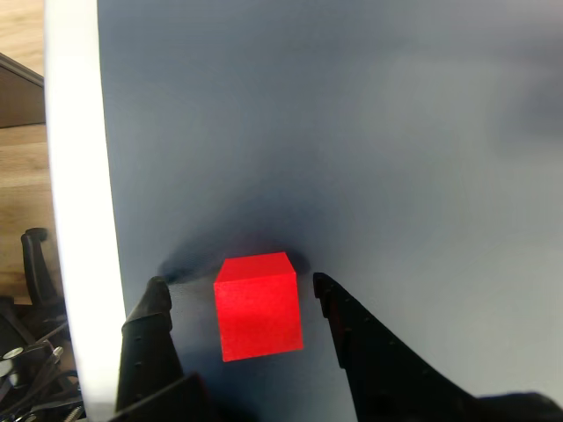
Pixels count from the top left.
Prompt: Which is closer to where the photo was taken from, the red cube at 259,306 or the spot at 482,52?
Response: red cube at 259,306

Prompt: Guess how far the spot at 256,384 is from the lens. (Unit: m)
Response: 0.145

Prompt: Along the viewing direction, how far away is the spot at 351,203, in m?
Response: 0.143

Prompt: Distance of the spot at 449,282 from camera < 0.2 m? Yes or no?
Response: Yes.

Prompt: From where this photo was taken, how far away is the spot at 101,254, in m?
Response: 0.136

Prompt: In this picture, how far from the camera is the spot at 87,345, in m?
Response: 0.137

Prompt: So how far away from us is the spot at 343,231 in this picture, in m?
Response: 0.143

